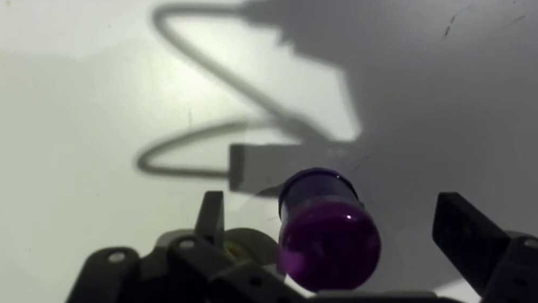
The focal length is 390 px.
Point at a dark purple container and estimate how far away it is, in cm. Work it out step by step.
Location: (332, 246)
Endpoints: (280, 230), (377, 230)
Size in pixels = 377 - 280 = 97 px
True size ≈ 4.3 cm
Distance = focal length * true size / size in pixels = 390 * 4.3 / 97 = 17.3 cm
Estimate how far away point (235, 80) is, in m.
0.21
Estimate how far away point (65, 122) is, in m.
0.22
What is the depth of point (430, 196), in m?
0.22
